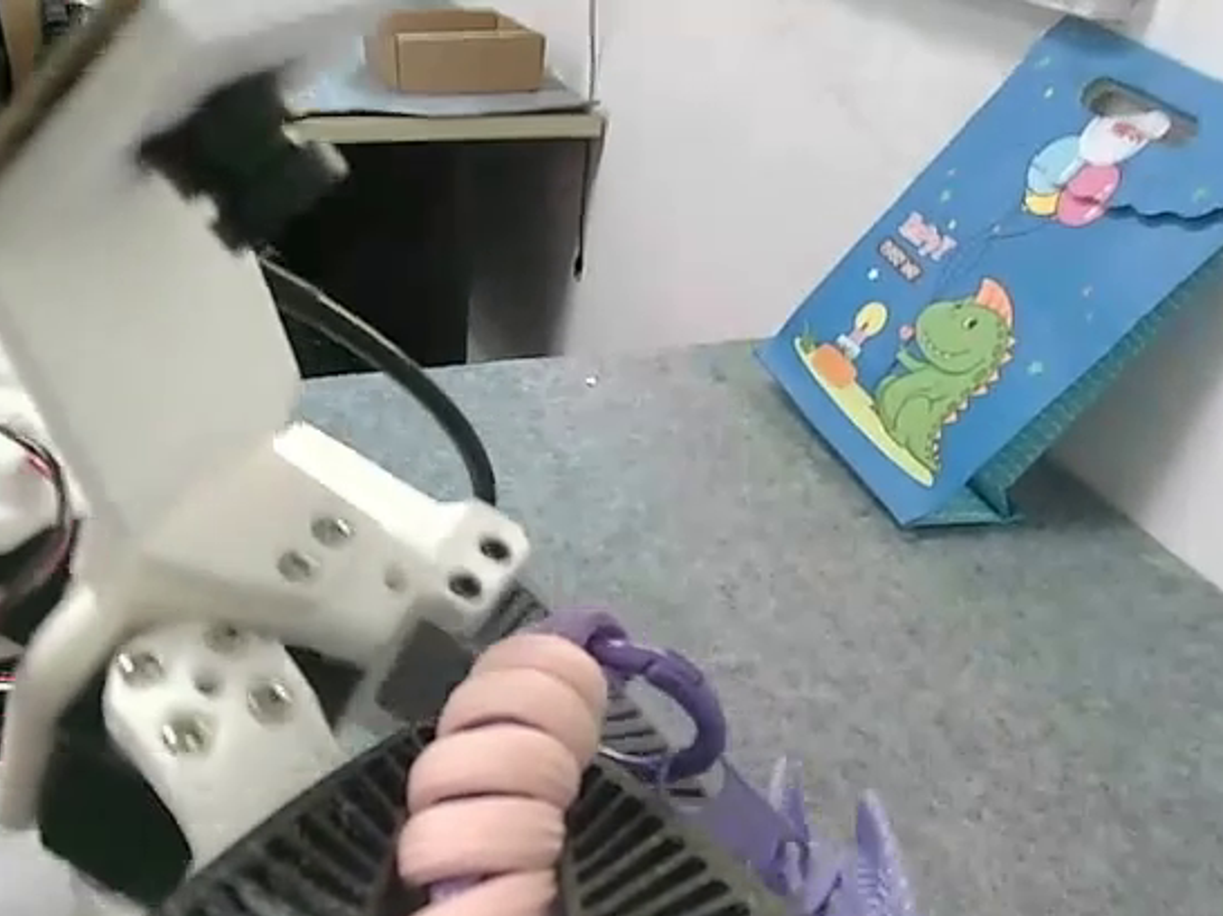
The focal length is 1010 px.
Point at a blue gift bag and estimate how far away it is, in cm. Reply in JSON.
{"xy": [1076, 211], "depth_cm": 51.5}
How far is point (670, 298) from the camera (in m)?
0.95
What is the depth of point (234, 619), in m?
0.14
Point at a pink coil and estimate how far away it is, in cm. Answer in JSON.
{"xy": [493, 789], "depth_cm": 10.3}
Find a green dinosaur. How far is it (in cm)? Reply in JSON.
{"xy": [962, 341], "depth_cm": 54.4}
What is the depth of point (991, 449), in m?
0.52
